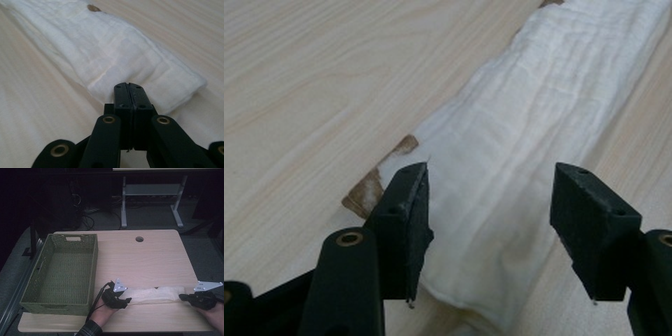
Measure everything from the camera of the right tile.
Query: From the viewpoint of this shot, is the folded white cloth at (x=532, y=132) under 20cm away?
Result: Yep.
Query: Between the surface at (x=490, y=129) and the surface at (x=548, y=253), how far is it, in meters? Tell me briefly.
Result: A straight line from the surface at (x=548, y=253) to the surface at (x=490, y=129) would be 0.066m long.
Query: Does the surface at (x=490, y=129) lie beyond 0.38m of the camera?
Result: Nope.
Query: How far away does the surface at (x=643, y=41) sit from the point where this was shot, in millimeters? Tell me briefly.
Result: The estimated depth of the surface at (x=643, y=41) from the camera is 189mm.
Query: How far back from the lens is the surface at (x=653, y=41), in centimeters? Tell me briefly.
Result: The distance from the camera to the surface at (x=653, y=41) is 18.9cm.
